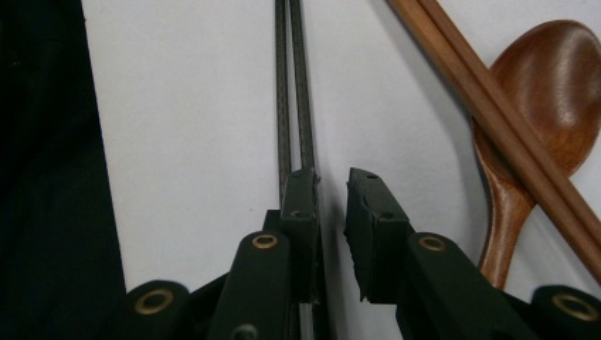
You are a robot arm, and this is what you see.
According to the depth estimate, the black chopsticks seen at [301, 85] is 12.5cm from the camera.
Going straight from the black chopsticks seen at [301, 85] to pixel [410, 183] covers 5.7cm.
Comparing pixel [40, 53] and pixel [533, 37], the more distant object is pixel [40, 53].
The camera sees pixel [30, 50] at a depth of 22.0cm.
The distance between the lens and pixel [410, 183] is 11.5cm.
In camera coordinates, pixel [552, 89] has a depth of 10.6cm.
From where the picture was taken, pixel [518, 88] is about 10.9cm away.
